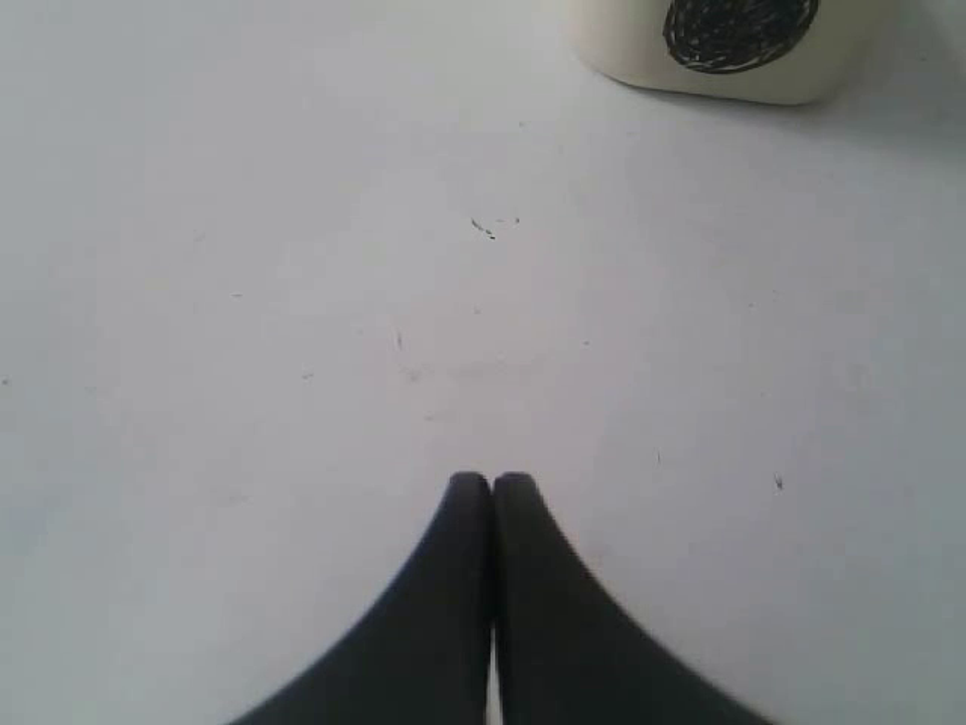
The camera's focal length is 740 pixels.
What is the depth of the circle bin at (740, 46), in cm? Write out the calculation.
Physical span ≈ 13.7 cm
Opposite edges: (578, 52), (859, 52)
Apparent span = 859 - 578 = 281 px
Depth = focal length * physical span / apparent span = 740 * 13.7 / 281 = 36.1 cm
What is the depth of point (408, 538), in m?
0.229
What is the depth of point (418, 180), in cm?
33.2
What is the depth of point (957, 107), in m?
0.425
